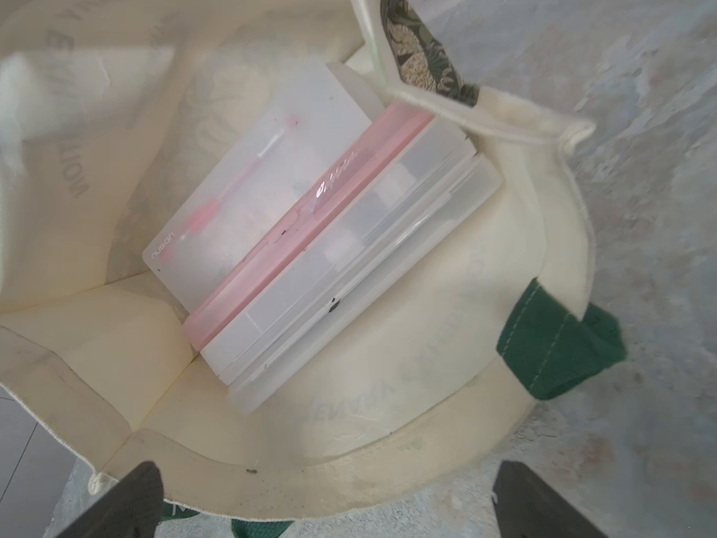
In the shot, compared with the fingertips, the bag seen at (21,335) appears higher.
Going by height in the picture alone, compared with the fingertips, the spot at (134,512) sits lower.
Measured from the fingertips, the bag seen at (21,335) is 21 centimetres away.
